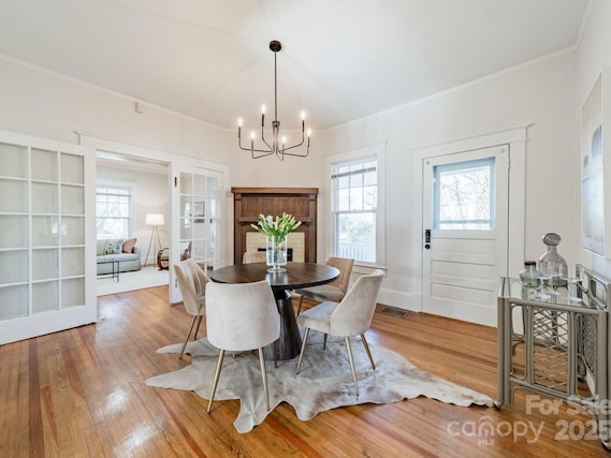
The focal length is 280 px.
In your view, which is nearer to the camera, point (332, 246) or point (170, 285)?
point (170, 285)

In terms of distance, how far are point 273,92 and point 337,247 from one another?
246 centimetres

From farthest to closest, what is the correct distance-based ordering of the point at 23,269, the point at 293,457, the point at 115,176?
the point at 115,176 → the point at 23,269 → the point at 293,457

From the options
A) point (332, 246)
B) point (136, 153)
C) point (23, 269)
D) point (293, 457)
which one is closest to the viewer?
point (293, 457)

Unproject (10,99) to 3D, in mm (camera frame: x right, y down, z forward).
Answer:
(-2884, -1269, 2560)

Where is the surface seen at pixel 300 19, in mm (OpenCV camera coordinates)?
(-49, -1673, 2206)

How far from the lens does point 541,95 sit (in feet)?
9.11

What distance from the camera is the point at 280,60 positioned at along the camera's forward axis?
2.73 metres

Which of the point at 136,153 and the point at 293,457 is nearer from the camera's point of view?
the point at 293,457

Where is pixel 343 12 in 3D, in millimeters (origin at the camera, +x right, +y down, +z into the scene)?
(284, -1678, 2151)

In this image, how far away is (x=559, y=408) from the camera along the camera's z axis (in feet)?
5.97

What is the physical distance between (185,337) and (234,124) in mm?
3128

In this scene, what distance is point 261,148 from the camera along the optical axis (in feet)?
15.0

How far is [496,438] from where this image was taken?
5.07 feet

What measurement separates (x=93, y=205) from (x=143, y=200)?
5.01 m

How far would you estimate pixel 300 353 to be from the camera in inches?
91.3

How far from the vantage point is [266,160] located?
178 inches

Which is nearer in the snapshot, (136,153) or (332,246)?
(136,153)

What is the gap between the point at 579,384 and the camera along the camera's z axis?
210cm

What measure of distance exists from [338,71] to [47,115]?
10.1 feet

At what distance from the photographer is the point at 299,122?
14.0 ft

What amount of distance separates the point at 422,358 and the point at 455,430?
842 mm

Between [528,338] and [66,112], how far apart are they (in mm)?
4538
